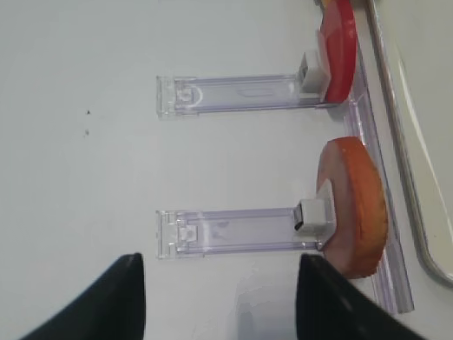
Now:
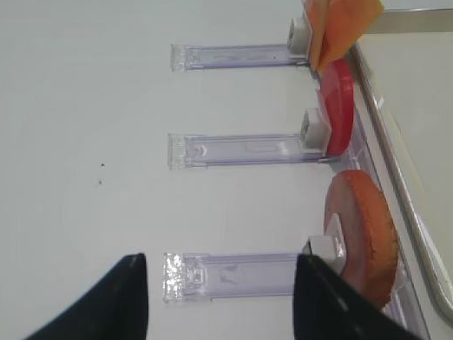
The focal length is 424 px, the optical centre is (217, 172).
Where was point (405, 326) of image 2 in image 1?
[390, 280]
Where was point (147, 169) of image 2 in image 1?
[135, 117]
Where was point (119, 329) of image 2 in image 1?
on the gripper
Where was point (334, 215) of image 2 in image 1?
[327, 180]
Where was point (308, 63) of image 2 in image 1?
out of view
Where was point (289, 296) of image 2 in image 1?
[279, 251]
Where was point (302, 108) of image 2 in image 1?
[301, 42]
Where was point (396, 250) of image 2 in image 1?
[386, 229]
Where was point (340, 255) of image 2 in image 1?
[330, 222]
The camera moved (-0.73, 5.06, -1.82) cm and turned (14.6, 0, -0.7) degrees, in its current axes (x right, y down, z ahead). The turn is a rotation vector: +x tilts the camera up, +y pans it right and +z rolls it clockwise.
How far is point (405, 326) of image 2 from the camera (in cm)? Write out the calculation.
In image 1: (390, 280)
Lens distortion: small
Without the rotation = (390, 280) rotated by (-14.6, 0, 0.7) degrees = (406, 408)
Parallax in y = 408 − 326 = 82 px
Pixels from centre = 408 − 172 = 236 px
Depth = (focal length × move down − pixels from centre × move ahead) ÷ parallax = (424 × 5.06 − 236 × (-1.82)) ÷ 82 = (2145.44 − (-429.52)) ÷ 82 = 2574.96 ÷ 82 = 31.4 cm
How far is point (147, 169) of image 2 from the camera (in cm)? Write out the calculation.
In image 1: (135, 117)
Lens distortion: small
Without the rotation = (135, 117) rotated by (-14.6, 0, 0.7) degrees = (135, 225)
Parallax in y = 225 − 169 = 56 px
Pixels from centre = 225 − 172 = 53 px
Depth = (focal length × move down − pixels from centre × move ahead) ÷ parallax = (424 × 5.06 − 53 × (-1.82)) ÷ 56 = (2145.44 − (-96.46)) ÷ 56 = 2241.9 ÷ 56 = 40.0 cm
